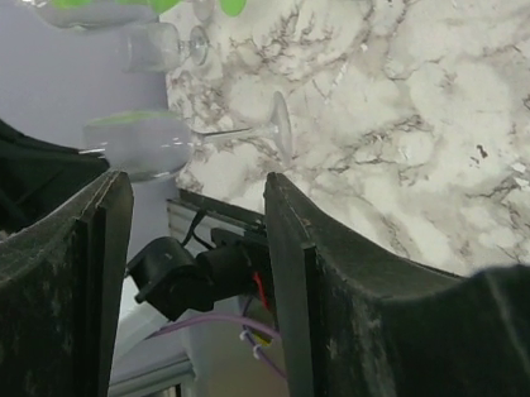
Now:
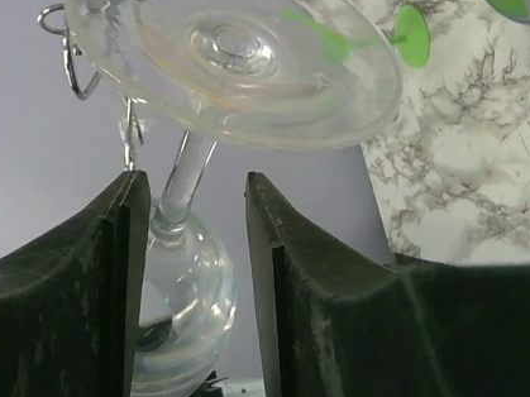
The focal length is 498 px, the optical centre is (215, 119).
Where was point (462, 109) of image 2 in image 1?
[262, 61]
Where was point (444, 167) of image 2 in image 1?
[237, 113]
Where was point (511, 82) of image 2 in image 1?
[306, 43]
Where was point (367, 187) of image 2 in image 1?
hidden
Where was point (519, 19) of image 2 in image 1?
out of view
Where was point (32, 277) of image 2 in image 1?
on the gripper
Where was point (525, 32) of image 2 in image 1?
out of view
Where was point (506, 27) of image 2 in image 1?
out of view
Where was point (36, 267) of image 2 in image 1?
on the gripper
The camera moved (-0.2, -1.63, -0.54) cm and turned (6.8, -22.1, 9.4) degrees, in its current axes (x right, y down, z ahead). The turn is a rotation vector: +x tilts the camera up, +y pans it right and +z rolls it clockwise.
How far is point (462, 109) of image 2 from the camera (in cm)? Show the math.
In image 1: (262, 61)
Lens distortion: small
With the camera's turn undone = (262, 61) rotated by (-6.8, 22.1, -9.4) degrees = (465, 93)
Parallax in y = 93 − 109 = -16 px
Pixels from centre = 93 − 119 = -26 px
Depth = (focal length × move down − pixels from centre × move ahead) ÷ parallax = (498 × (-1.63) − (-26) × (-0.54)) ÷ (-16) = (-811.74 − 14.04) ÷ (-16) = -825.78 ÷ (-16) = 51.6 cm
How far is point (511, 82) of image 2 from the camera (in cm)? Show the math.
In image 1: (306, 43)
Lens distortion: small
With the camera's turn undone = (306, 43) rotated by (-6.8, 22.1, -9.4) degrees = (516, 63)
Parallax in y = 63 − 82 = -19 px
Pixels from centre = 63 − 119 = -56 px
Depth = (focal length × move down − pixels from centre × move ahead) ÷ parallax = (498 × (-1.63) − (-56) × (-0.54)) ÷ (-19) = (-811.74 − 30.24) ÷ (-19) = -841.98 ÷ (-19) = 44.3 cm
